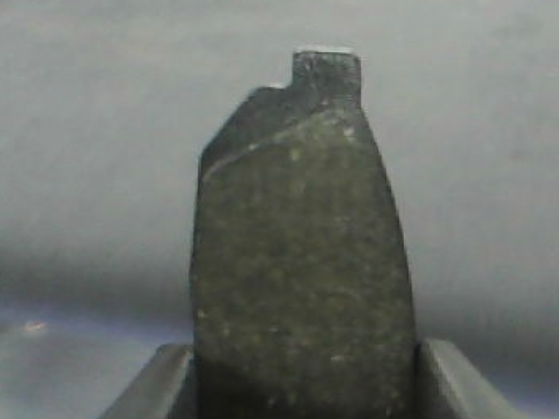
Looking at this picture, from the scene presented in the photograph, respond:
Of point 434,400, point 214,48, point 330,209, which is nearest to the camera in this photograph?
point 434,400

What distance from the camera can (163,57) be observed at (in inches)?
30.96

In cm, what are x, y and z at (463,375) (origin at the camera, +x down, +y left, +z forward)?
(2.3, -2.5, 10.8)

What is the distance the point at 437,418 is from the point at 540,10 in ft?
2.40

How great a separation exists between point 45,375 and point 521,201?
132.2 cm

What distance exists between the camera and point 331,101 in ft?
0.43

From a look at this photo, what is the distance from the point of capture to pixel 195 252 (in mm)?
127

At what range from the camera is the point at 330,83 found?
0.13m

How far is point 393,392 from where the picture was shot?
0.12 m

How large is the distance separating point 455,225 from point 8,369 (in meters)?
1.37

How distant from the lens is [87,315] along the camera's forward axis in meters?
0.55

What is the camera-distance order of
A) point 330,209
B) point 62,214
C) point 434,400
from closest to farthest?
1. point 434,400
2. point 330,209
3. point 62,214

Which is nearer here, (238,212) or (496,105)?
(238,212)

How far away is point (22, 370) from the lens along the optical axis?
5.407 ft

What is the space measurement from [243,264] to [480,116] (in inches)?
20.75

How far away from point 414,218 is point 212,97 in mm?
257

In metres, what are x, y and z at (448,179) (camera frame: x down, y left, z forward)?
(-0.022, -0.122, 0.559)

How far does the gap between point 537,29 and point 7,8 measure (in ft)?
2.02

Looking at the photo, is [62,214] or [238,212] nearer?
[238,212]

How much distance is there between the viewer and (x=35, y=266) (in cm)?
56.9

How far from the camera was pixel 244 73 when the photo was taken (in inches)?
28.91

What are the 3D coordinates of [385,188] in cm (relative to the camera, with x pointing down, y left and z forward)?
(-0.3, -1.7, 12.8)

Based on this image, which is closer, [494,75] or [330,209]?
[330,209]
